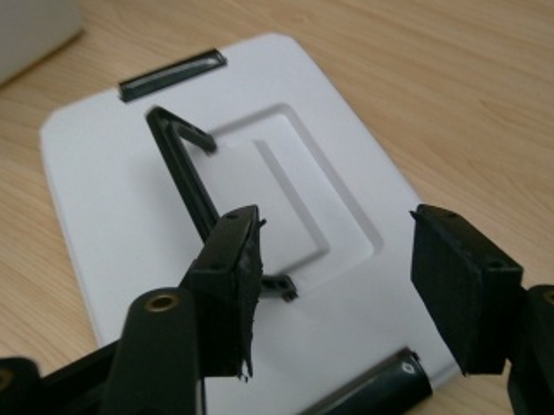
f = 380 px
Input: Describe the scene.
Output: A white plastic lid with a raised black handle and black clips at two ends lies on a light brown table. Two black gripper fingers reach in from the bottom, with the handle near the left one. Part of a pale object shows in the top left corner.
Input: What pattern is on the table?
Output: Wood grain
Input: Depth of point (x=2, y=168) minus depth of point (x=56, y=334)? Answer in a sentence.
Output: Subtracting the depth of point (x=56, y=334) from that of point (x=2, y=168) gives 0.047 m.
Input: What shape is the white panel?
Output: Roughly rectangular, with trimmed corners
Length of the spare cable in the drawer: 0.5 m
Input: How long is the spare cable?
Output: 0.5 m
